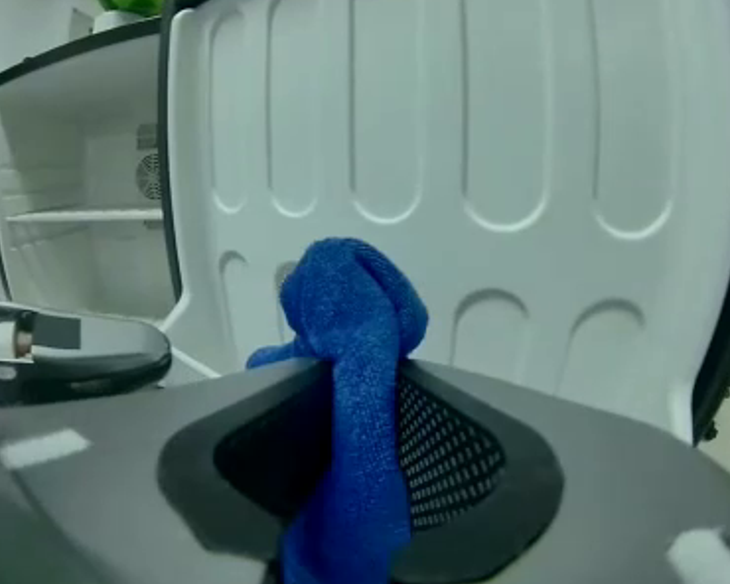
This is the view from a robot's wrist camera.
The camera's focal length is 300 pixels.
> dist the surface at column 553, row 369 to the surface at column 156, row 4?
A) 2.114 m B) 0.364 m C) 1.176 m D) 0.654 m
D
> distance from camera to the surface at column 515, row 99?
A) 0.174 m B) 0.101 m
B
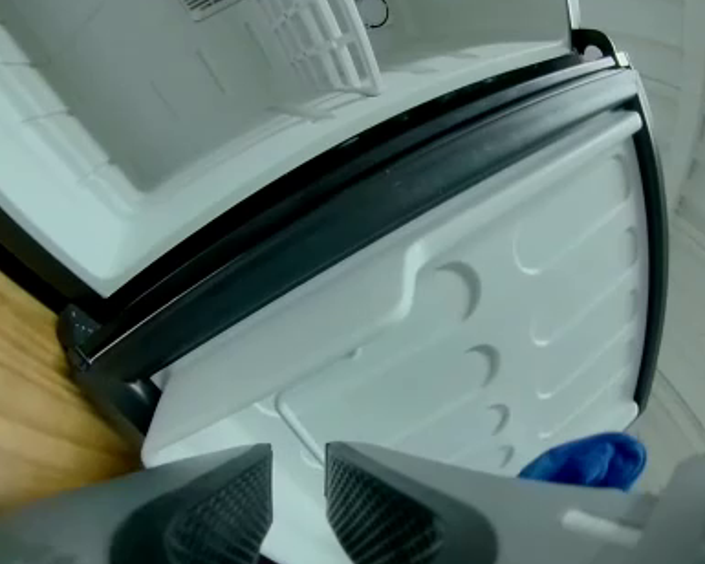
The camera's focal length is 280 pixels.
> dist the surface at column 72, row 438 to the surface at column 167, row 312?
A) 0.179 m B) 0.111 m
B
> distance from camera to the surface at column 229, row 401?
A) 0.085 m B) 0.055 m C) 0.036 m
A
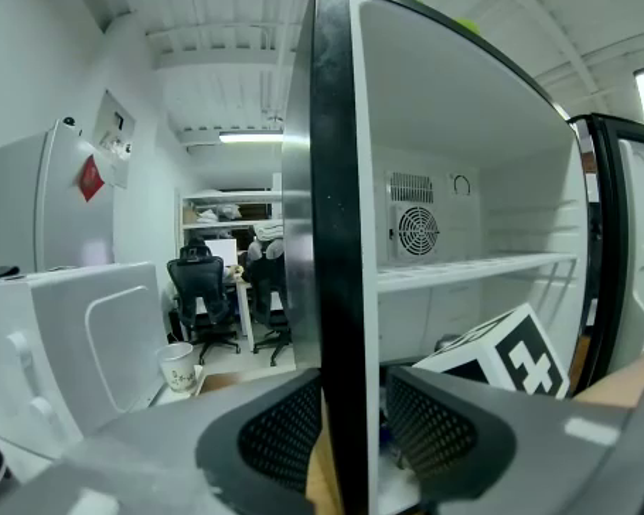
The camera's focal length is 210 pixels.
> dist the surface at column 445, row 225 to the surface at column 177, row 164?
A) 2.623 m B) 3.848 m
B
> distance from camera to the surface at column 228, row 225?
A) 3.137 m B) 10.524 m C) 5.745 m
A
